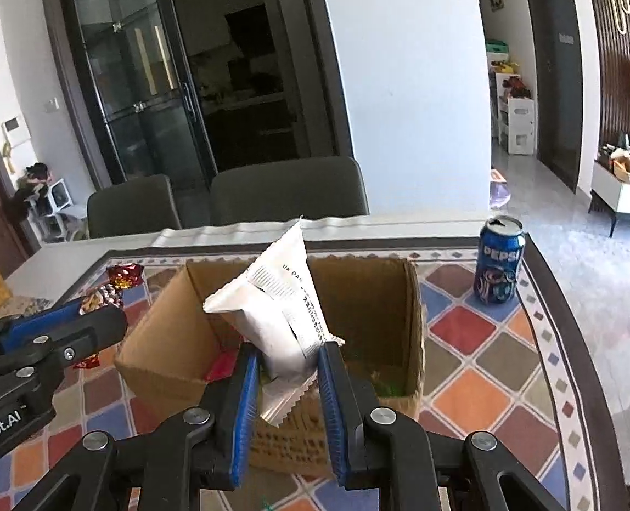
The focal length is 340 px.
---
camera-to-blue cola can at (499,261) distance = 376 mm
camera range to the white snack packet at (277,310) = 104 mm
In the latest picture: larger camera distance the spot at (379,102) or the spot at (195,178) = the spot at (195,178)
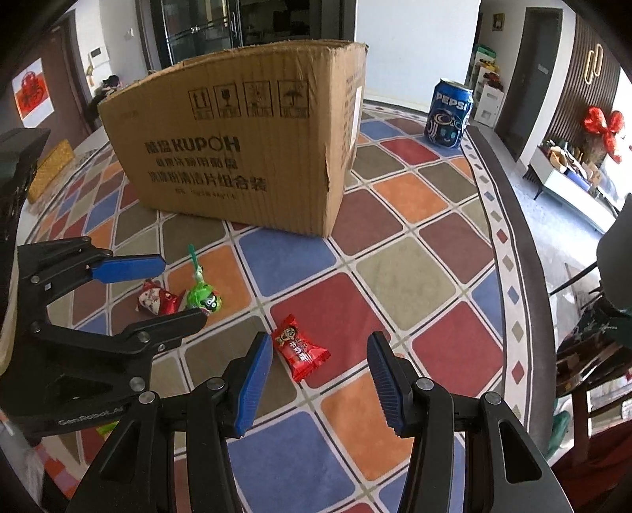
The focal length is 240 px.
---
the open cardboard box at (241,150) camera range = 141 mm
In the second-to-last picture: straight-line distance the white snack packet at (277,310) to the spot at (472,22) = 1399 mm
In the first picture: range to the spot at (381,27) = 1056 mm
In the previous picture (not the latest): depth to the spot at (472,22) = 965 mm
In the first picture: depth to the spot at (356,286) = 308 mm
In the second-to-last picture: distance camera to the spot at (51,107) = 1467 mm
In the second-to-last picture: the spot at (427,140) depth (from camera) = 1279 mm
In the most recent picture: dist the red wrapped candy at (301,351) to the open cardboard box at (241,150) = 135 mm
